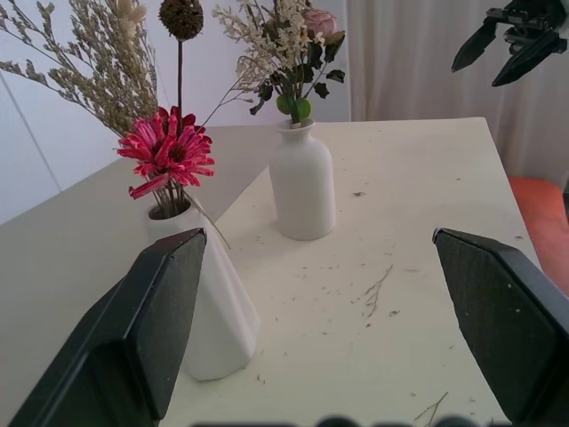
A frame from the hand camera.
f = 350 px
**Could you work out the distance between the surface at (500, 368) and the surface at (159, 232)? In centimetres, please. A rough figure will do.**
20 cm

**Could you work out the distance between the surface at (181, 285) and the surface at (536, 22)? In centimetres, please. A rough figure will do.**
48 cm

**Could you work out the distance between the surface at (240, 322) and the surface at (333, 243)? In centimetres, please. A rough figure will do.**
18 cm

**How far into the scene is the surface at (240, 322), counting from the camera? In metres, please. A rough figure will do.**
0.28 m

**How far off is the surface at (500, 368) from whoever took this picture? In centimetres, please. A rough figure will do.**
7 cm

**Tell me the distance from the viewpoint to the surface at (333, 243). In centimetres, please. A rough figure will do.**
42 cm

